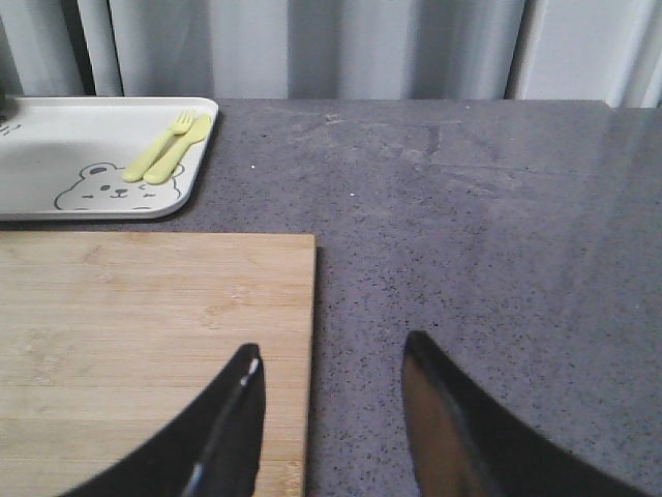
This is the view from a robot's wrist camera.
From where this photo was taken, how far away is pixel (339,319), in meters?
0.366

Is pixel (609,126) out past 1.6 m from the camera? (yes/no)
no

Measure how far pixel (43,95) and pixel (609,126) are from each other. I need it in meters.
0.742

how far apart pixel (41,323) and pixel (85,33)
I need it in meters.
0.470

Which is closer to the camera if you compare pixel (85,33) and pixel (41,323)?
pixel (41,323)

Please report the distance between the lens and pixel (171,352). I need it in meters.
0.322

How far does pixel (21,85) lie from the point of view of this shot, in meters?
0.708

